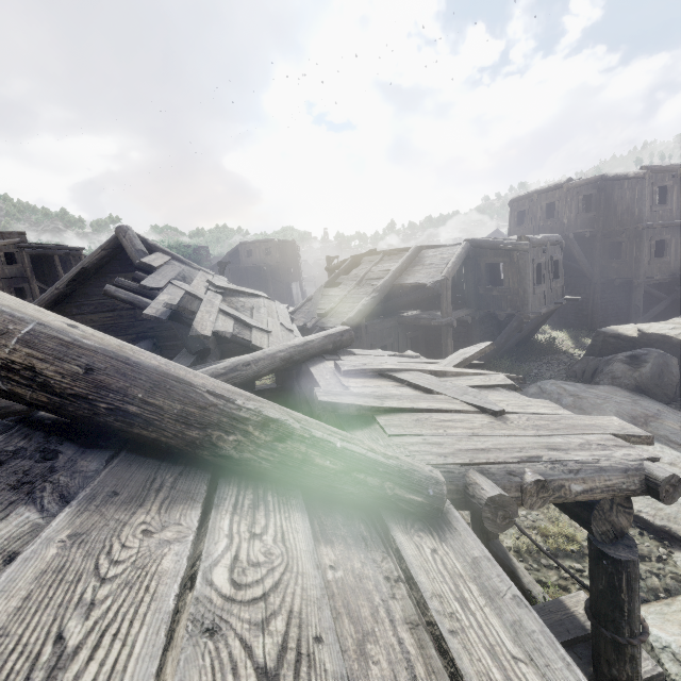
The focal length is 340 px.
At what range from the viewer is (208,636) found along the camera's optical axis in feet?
2.83

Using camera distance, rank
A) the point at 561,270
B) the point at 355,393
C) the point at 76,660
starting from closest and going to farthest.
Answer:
the point at 76,660, the point at 355,393, the point at 561,270

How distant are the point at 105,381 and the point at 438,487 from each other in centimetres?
194

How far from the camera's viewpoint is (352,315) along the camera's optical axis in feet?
44.3

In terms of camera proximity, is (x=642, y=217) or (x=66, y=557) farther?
(x=642, y=217)

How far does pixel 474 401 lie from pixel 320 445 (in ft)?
9.24

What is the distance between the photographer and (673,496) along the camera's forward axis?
3078 millimetres

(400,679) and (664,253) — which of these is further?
(664,253)

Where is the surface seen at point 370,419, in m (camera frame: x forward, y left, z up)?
(3.61, -0.32, -0.84)

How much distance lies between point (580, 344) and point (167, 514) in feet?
68.8

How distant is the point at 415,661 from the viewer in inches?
46.1

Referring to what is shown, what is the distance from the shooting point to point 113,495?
1.31 metres

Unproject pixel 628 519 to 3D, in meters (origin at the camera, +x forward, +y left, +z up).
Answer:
(3.43, -2.90, -1.80)

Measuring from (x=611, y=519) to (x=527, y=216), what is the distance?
23214mm

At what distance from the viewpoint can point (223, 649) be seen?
0.84m

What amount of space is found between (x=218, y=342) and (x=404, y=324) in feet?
26.5

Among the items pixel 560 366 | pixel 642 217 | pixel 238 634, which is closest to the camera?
pixel 238 634

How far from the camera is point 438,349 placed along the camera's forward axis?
16703 mm

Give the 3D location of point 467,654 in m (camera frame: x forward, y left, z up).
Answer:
(1.22, -0.45, -1.12)

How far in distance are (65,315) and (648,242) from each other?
2588 cm

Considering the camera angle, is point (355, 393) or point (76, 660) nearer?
point (76, 660)

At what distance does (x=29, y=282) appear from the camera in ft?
94.2

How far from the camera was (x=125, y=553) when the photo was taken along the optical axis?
3.43ft
